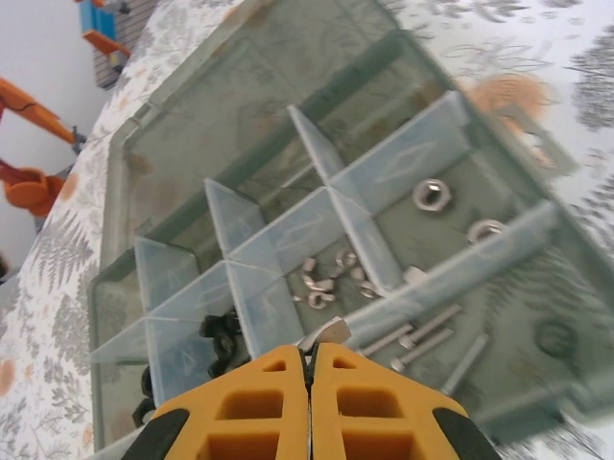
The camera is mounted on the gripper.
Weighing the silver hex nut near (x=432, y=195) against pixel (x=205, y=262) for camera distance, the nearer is the silver hex nut near (x=432, y=195).
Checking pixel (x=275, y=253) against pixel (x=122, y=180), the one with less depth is pixel (x=275, y=253).
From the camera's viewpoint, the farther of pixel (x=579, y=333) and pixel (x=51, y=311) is pixel (x=51, y=311).
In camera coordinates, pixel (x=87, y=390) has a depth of 346 mm.
